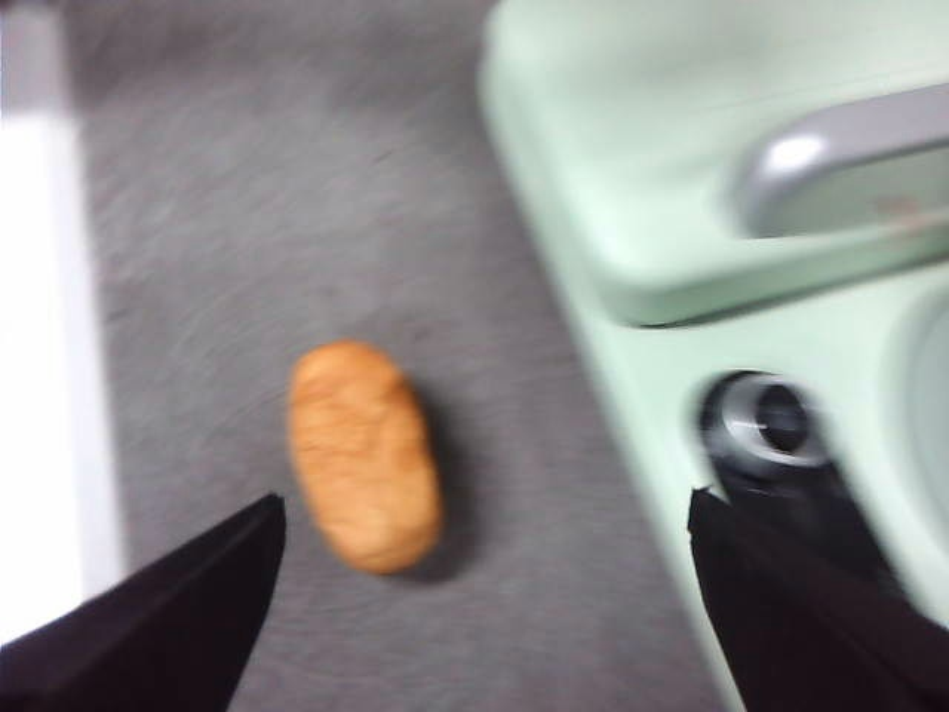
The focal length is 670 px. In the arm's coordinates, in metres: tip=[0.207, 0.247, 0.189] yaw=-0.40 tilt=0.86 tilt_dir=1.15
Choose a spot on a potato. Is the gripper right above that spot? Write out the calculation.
Potato: pixel (366, 478)
Going straight down, the gripper lands at: (472, 620)
Offset right in the image: about -0.041 m
Offset up in the image: about 0.043 m
Image right, in the arm's axes = (cos(yaw), sin(yaw)) = (cos(-0.40), sin(-0.40)) = (0.921, -0.389)
Image up, in the arm's axes = (-sin(yaw), cos(yaw)) = (0.389, 0.921)
Move = offset right * image right + offset up * image up = -0.041 * (0.921, -0.389) + 0.043 * (0.389, 0.921) = (-0.021, 0.056) m
Goal = tip + move = (0.207, 0.247) + (-0.021, 0.056) = (0.186, 0.303) m
Length of the move = sqrt((-0.021)^2 + 0.056^2) = 0.060 m
Lined up (within 0.02 m)? 0.060 >= 0.02, so no
